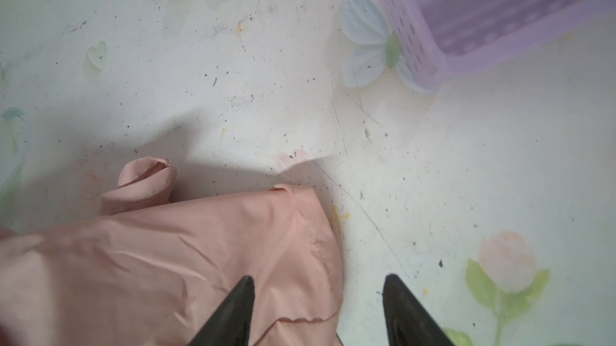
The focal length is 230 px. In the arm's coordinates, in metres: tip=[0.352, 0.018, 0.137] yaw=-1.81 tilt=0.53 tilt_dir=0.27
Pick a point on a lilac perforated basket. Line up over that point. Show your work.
Lilac perforated basket: pixel (495, 11)
Spot straight below the gripper: (354, 210)
Gap right in the image ≈ 0.113 m
Gap up in the image ≈ 0.157 m
Image right, in the arm's axes = (cos(yaw), sin(yaw)) = (cos(-1.81), sin(-1.81)) = (-0.237, -0.972)
Image up, in the arm's axes = (-sin(yaw), cos(yaw)) = (0.972, -0.237)
Move = gap right * image right + gap up * image up = 0.113 * (-0.237, -0.972) + 0.157 * (0.972, -0.237) = (0.126, -0.147) m
Target = tip + move = (0.352, 0.018) + (0.126, -0.147) = (0.478, -0.129) m
Length of the move = sqrt(0.126^2 + (-0.147)^2) = 0.194 m
Lined up to begin with (within 0.02 m)? 0.194 >= 0.02, so no
